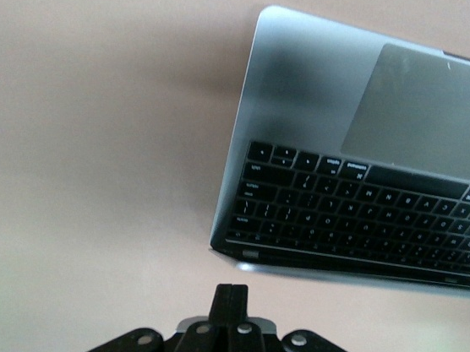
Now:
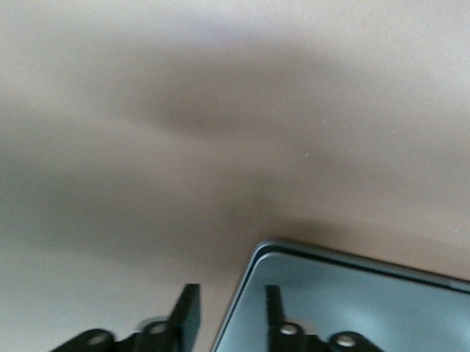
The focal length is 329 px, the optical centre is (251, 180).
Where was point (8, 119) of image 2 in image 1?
out of view
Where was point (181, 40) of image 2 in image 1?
out of view
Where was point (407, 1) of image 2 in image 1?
out of view
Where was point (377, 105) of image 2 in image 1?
out of view
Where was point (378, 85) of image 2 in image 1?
out of view
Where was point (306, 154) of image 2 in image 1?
out of view
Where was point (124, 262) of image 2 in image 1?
[144, 49]
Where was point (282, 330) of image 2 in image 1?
on the gripper
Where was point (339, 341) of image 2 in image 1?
on the gripper
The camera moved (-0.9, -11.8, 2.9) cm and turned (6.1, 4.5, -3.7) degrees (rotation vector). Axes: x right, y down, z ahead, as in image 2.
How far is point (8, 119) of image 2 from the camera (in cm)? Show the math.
Match in image 1: out of view, so can't triangulate
Estimated depth: about 14.9 cm
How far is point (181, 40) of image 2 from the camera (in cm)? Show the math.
Match in image 1: out of view, so can't triangulate
Estimated depth: about 13.9 cm
